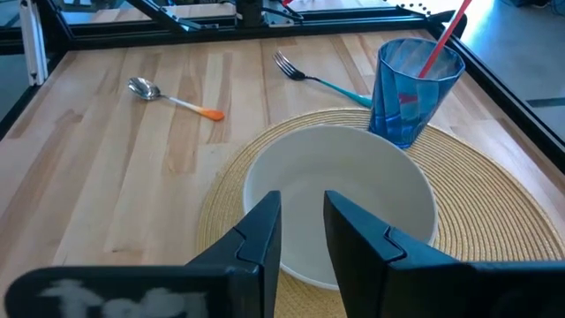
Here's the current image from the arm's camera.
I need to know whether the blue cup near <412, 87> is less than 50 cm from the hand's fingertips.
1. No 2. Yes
2. Yes
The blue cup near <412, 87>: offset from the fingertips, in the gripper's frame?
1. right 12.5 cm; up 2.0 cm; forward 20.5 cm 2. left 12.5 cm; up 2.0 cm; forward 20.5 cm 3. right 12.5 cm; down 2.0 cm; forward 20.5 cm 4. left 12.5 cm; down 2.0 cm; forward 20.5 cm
1. right 12.5 cm; up 2.0 cm; forward 20.5 cm
